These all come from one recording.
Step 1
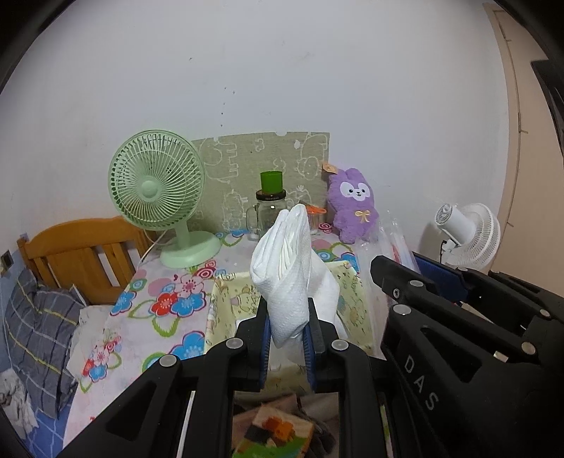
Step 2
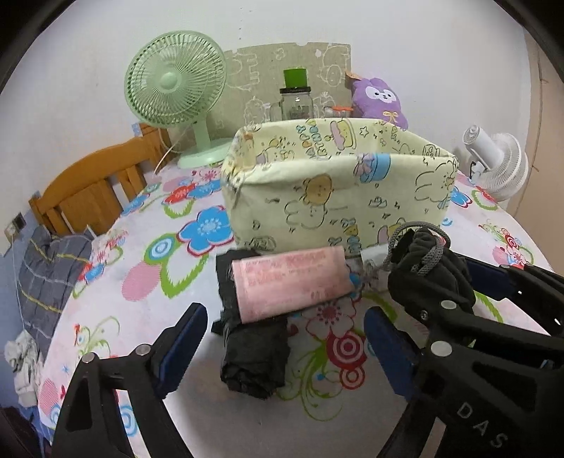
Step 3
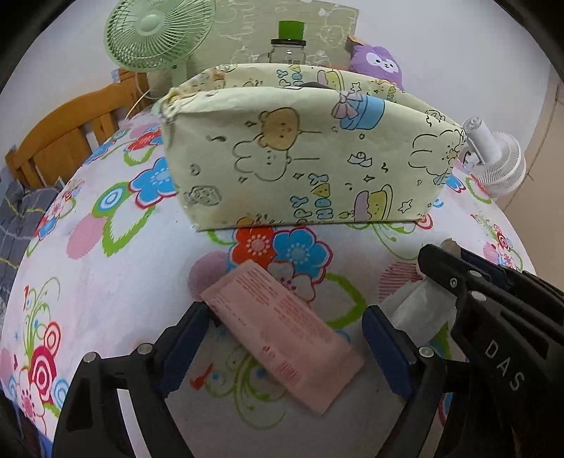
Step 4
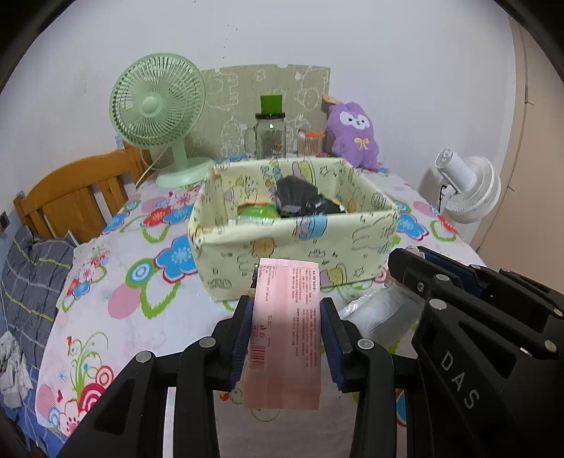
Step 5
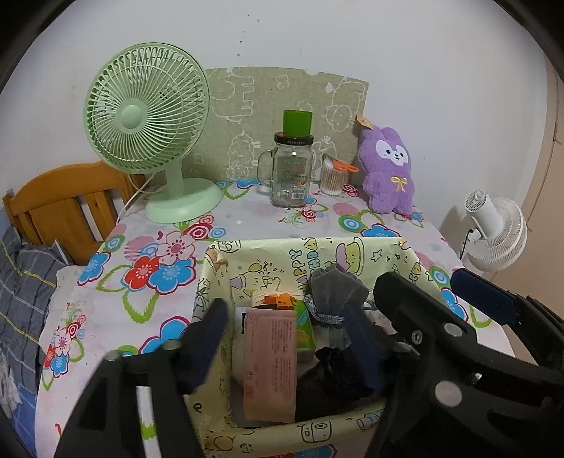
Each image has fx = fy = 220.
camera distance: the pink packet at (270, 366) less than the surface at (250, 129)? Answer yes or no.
yes
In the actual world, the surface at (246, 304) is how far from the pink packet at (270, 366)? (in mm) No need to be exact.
99 millimeters
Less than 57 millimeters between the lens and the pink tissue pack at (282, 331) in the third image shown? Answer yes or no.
no
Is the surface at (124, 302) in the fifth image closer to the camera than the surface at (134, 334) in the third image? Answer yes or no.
no
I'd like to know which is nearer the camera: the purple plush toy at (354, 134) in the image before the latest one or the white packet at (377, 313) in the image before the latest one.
the white packet
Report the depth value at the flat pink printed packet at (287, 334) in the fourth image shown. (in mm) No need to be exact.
109 millimeters
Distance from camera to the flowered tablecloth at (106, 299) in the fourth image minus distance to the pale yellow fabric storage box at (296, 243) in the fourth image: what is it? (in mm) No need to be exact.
34 millimeters
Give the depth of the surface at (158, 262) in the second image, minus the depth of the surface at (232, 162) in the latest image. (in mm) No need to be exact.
-275 millimeters
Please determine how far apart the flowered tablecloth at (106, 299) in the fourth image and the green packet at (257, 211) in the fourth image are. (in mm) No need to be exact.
243 millimeters
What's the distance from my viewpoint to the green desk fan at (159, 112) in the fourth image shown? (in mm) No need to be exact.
307 millimeters
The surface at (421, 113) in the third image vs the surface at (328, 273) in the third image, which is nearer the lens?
the surface at (421, 113) in the third image
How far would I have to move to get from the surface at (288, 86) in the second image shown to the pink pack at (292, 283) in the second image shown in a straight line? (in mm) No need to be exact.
452 millimeters
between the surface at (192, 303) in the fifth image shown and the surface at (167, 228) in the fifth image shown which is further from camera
the surface at (167, 228) in the fifth image shown
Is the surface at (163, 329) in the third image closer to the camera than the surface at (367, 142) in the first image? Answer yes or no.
yes
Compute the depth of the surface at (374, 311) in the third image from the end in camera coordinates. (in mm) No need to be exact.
100 millimeters
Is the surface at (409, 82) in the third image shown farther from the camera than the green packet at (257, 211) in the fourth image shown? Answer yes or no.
yes
